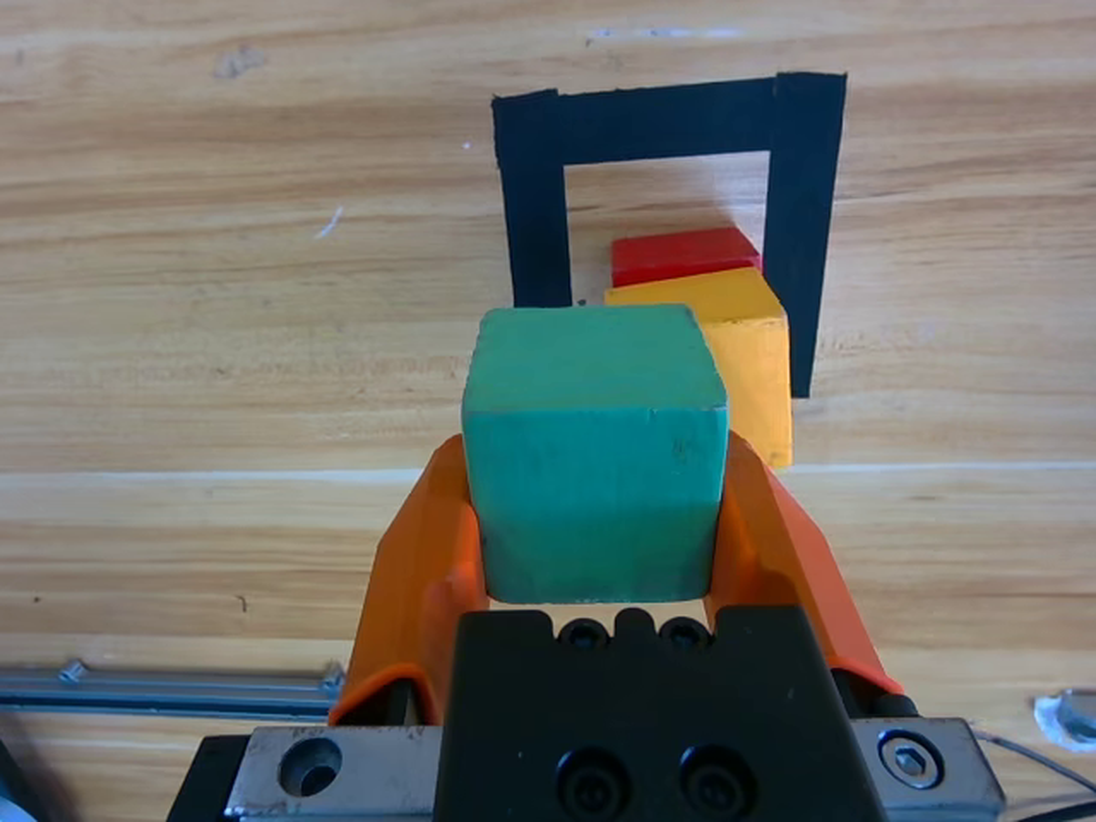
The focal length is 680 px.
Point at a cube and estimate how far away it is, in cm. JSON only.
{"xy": [591, 449], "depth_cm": 10.6}
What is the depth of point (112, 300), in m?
0.243
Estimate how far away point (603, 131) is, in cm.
20.3
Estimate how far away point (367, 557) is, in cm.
28.7
